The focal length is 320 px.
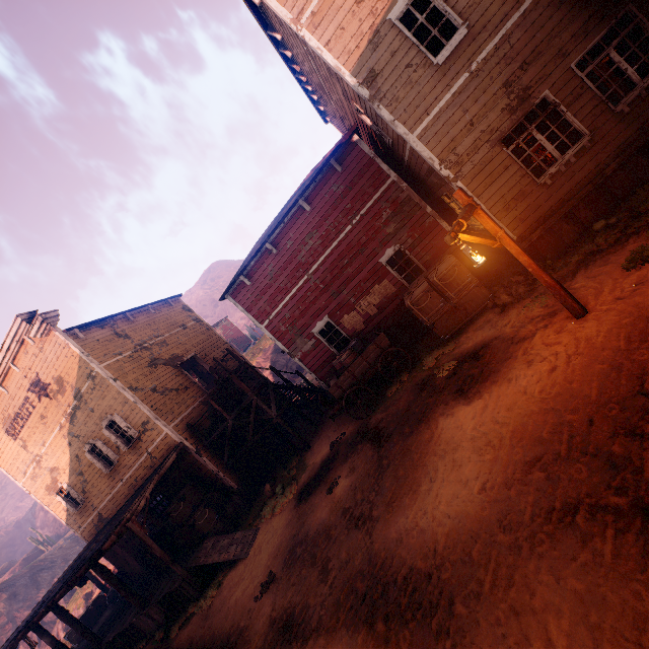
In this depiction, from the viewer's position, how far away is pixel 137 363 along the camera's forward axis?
15.6m

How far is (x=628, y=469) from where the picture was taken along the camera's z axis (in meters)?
3.66

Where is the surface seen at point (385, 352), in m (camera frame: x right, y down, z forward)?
(2.09, 0.95, 11.03)

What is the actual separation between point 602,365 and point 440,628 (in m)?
4.32

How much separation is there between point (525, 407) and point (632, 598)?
3.01m

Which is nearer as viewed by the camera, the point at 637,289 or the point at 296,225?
the point at 637,289

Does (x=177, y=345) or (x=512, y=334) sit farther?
(x=177, y=345)

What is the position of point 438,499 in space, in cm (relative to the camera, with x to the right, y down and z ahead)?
(198, 303, 562)

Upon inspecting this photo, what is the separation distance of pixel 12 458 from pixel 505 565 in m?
23.0

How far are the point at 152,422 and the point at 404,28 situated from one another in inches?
637

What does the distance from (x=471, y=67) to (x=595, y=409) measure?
8056mm

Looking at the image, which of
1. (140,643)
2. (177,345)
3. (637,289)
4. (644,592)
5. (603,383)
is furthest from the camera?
(177,345)

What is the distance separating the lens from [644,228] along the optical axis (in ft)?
21.9

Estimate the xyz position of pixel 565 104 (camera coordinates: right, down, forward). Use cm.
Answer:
(567, -517, 764)

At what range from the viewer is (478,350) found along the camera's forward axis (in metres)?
8.48

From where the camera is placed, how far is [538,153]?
9445mm

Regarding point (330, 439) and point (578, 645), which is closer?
point (578, 645)

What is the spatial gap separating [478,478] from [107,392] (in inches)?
594

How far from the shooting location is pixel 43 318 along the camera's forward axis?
1351 centimetres

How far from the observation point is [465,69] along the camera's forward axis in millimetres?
7836

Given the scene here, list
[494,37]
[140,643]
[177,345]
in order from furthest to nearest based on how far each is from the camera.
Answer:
[177,345] → [140,643] → [494,37]

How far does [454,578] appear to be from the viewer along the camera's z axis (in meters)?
4.33

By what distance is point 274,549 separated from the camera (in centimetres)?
934
